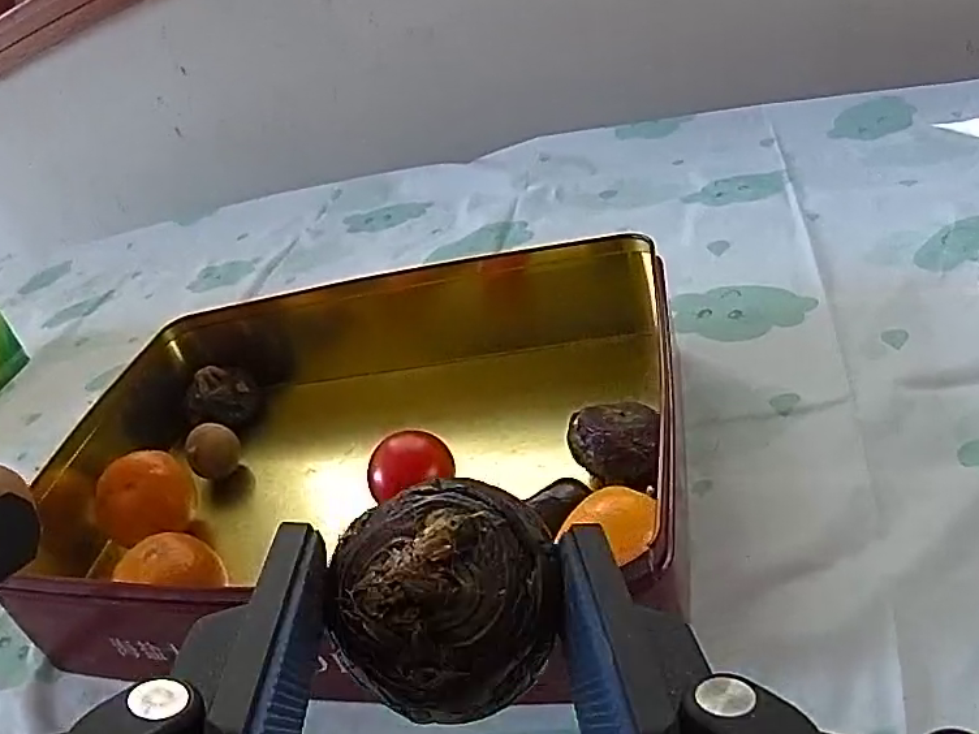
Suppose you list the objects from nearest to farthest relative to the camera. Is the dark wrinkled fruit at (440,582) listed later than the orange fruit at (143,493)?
no

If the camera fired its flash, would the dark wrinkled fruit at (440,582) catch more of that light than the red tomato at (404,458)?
yes

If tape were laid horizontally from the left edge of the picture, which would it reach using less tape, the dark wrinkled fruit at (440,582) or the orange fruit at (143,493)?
the orange fruit

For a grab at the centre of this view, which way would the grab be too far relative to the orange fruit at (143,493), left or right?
right

